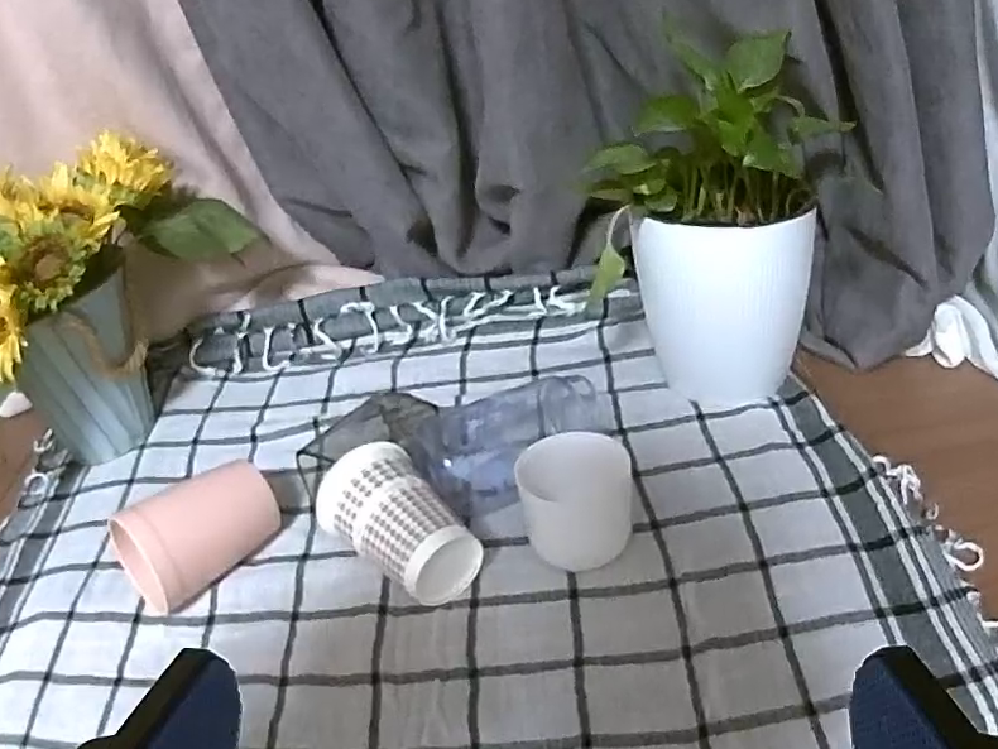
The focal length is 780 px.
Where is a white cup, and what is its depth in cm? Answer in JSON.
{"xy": [570, 481], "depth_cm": 44.1}
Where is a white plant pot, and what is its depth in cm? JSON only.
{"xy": [724, 293], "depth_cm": 51.8}
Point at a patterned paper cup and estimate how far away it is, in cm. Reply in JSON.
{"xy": [374, 499], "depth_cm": 45.3}
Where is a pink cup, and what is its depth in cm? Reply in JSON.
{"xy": [185, 538], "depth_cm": 44.8}
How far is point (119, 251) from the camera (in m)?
0.581
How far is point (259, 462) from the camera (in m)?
0.598
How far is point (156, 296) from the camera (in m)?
0.678
